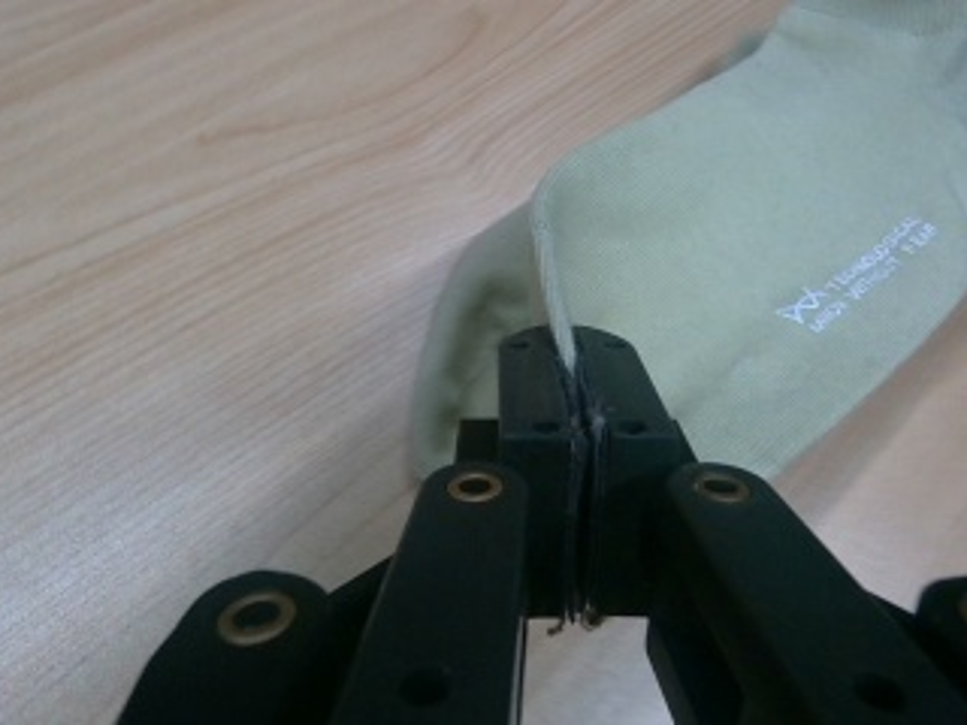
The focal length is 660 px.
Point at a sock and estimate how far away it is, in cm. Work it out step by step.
Pixel: (769, 234)
Endpoints: (621, 131), (856, 403)
Size in pixels = √((856 − 621)² + (403 − 131)²) = 359 px
Actual size ≈ 8.1 cm
Depth = focal length × actual size ÷ size in pixels = 660 × 8.1 ÷ 359 = 14.9 cm
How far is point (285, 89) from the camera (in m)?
0.19
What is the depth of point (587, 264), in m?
0.14
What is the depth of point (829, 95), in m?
0.18
